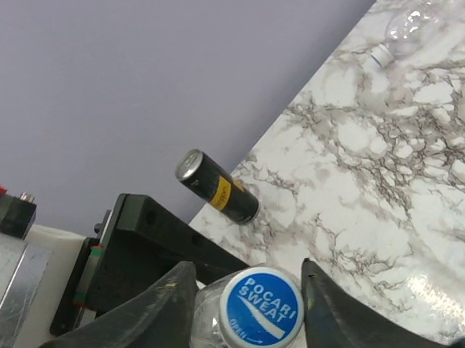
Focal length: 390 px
Sliding a ruler held flat across the picture from its top edge downward, which of the black can seen at (198, 172) or the blue cap seen at (261, 302) does the ruler reach first? -> The black can
Which statement about distance from the camera is false: the black can seen at (198, 172) is nearer or the blue cap seen at (261, 302) is nearer? -> The black can is nearer
